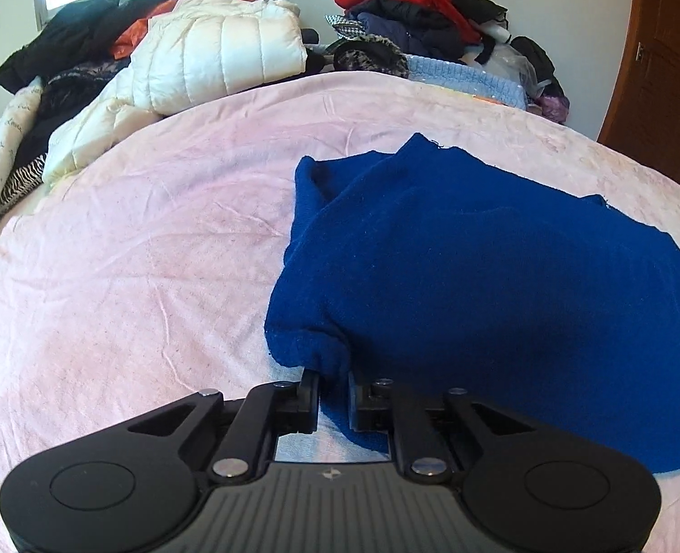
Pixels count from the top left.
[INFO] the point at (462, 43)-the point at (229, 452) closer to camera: the point at (229, 452)
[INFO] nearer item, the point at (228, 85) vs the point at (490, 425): the point at (490, 425)
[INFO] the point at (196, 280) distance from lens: 0.187 m
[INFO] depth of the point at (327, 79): 0.425 m
